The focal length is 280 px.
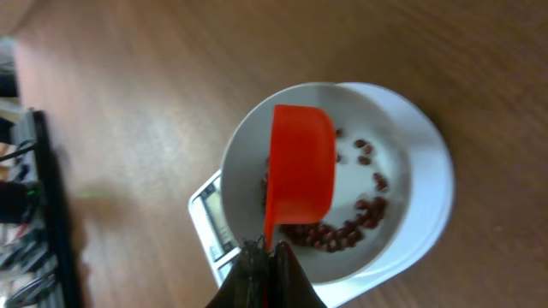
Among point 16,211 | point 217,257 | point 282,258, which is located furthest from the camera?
point 16,211

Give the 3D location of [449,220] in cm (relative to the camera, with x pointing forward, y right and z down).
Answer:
(19.8, 12.7, 4.8)

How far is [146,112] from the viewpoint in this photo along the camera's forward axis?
0.384 meters

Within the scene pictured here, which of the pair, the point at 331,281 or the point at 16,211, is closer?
the point at 331,281

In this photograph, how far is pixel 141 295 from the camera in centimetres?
31.6

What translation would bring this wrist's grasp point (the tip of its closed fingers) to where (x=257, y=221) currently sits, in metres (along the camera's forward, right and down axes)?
(0.104, -0.010, 0.013)

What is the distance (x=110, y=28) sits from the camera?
484 mm

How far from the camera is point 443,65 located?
223mm

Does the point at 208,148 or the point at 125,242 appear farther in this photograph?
the point at 125,242

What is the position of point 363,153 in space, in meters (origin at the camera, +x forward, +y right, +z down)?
(0.193, 0.064, 0.000)

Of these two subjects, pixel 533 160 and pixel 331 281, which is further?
pixel 533 160

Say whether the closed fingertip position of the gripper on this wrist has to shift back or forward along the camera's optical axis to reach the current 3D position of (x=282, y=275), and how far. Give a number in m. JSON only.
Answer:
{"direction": "back", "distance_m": 0.026}

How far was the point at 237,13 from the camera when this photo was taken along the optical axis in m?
0.345

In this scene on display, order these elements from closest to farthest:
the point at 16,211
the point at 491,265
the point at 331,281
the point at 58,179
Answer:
1. the point at 331,281
2. the point at 491,265
3. the point at 16,211
4. the point at 58,179

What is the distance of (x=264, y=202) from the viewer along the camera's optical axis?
0.212m

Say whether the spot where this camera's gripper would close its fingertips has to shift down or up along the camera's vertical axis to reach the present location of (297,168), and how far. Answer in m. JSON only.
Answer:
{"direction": "up", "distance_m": 0.030}

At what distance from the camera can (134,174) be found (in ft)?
1.205

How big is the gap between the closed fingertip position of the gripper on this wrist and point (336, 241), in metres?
0.105

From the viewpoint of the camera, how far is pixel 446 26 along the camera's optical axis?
228 mm

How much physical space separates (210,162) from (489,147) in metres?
0.252

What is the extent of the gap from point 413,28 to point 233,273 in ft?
0.845

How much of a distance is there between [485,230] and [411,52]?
15.0 cm

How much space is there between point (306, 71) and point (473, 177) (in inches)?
6.66

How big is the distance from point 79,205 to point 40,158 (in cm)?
13.1

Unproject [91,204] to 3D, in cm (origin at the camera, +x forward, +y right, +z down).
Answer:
(39.7, -26.0, 7.4)

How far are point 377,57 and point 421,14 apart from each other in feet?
0.165

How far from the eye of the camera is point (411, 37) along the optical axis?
0.239m
